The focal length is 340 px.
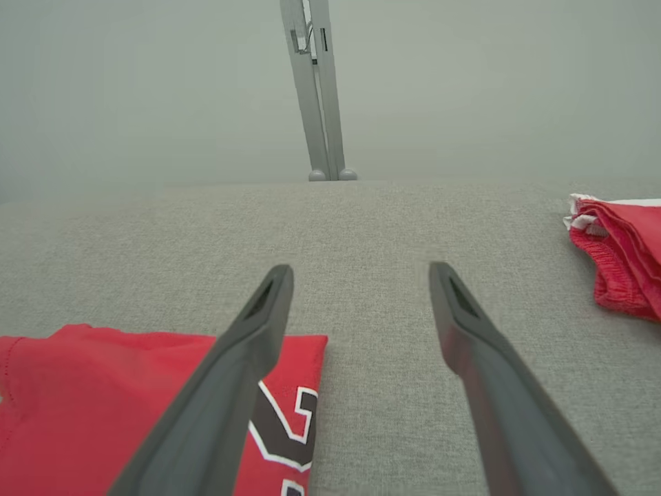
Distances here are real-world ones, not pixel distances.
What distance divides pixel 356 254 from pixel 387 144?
1.469 feet

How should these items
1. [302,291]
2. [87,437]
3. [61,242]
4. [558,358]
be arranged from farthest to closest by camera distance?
[61,242], [302,291], [558,358], [87,437]

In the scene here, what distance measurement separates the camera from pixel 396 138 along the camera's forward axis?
678 mm

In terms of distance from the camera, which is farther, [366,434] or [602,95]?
[602,95]

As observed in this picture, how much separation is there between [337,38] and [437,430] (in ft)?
2.010

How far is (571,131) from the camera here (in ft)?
1.991

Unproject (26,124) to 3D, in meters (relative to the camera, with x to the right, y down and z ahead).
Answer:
(-0.718, -0.292, 0.800)

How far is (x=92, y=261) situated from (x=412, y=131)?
56.5 centimetres

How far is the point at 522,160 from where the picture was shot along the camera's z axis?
0.660m

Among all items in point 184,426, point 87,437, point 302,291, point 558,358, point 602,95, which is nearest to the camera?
point 184,426

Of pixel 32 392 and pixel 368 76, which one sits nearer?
pixel 32 392

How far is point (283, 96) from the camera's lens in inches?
26.14

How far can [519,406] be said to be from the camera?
2.43 inches

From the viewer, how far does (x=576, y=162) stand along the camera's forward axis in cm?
64.1

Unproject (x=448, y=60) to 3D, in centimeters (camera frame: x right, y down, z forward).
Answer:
(20.4, -32.4, 57.3)

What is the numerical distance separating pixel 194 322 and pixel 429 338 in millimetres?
179

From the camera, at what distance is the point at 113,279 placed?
325mm

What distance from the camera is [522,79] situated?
0.569m

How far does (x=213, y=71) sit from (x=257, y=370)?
711 mm

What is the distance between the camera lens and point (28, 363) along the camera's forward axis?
0.205 metres

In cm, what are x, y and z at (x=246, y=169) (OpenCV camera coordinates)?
(-19.2, -18.0, 78.2)

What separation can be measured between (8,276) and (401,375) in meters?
0.409

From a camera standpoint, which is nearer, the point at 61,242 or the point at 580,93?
the point at 61,242
